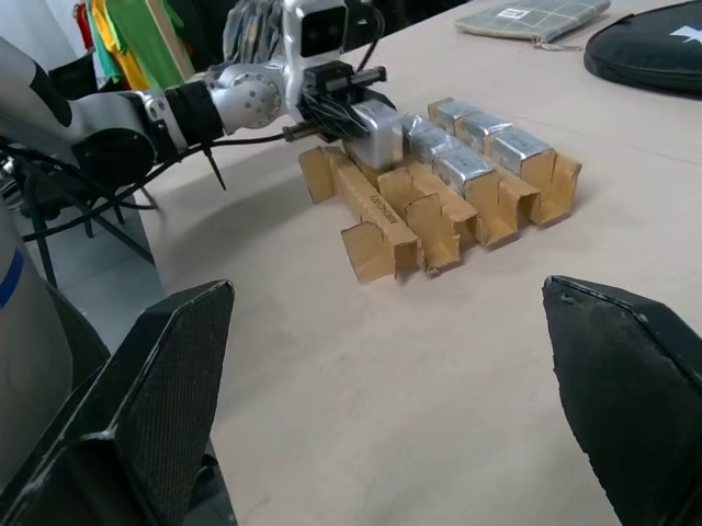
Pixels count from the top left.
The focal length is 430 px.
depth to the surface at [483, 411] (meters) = 0.21
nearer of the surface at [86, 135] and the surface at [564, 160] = surface at [564, 160]
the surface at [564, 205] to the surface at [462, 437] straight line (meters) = 0.18
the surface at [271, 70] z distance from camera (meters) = 0.41
